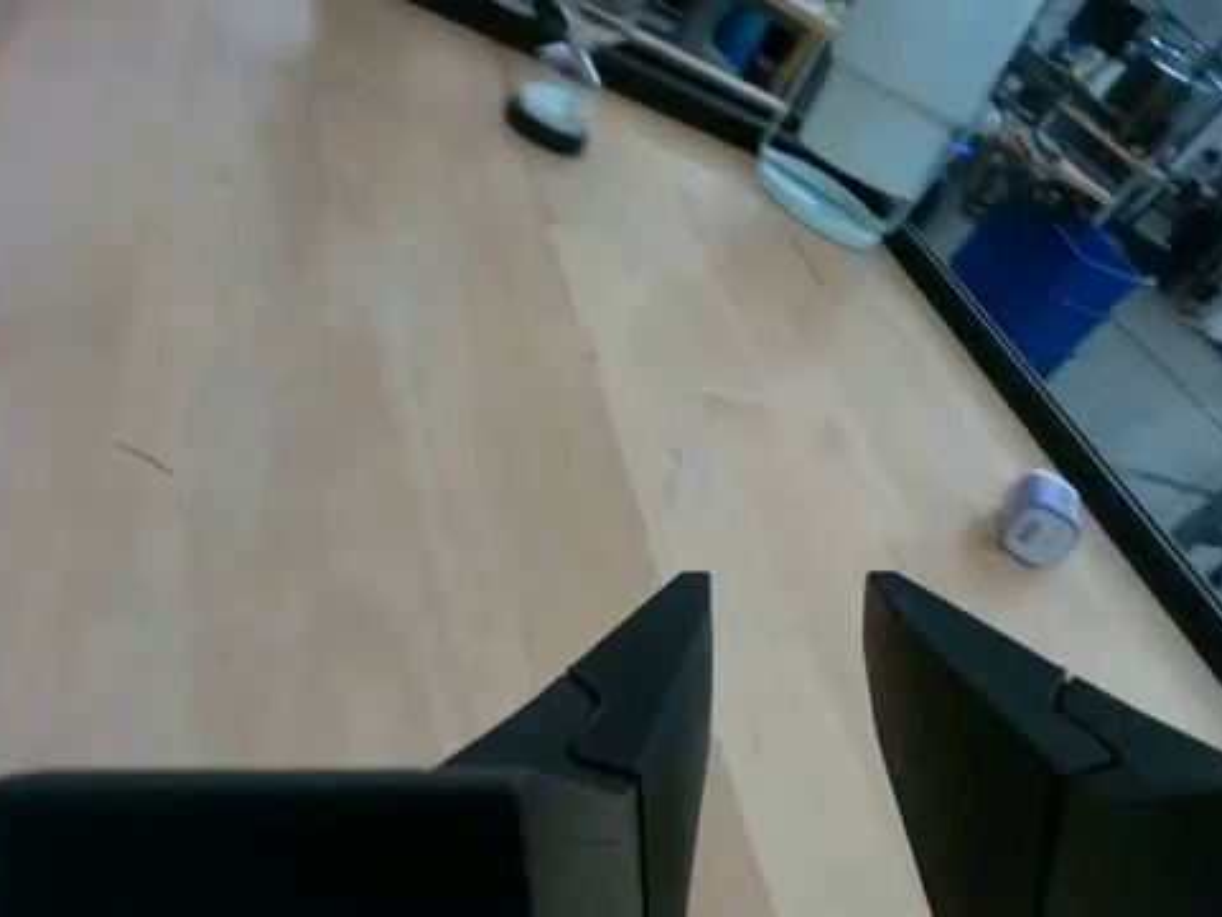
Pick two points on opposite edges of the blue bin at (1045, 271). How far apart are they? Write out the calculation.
Actual size ≈ 59.0 cm
Edges: (984, 217), (1094, 327)
Apparent size = √((1094 − 984)² + (327 − 217)²) = 156 px
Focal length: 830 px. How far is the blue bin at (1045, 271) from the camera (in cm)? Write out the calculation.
Depth = focal length × actual size ÷ apparent size = 830 × 59.0 ÷ 156 = 313.9 cm
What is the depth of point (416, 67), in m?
0.416
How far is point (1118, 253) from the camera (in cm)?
307.8
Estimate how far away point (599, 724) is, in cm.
6.5
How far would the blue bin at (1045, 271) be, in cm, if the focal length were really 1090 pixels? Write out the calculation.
Depth = focal length × actual size ÷ apparent size = 1090 × 59.0 ÷ 156 = 412.2 cm
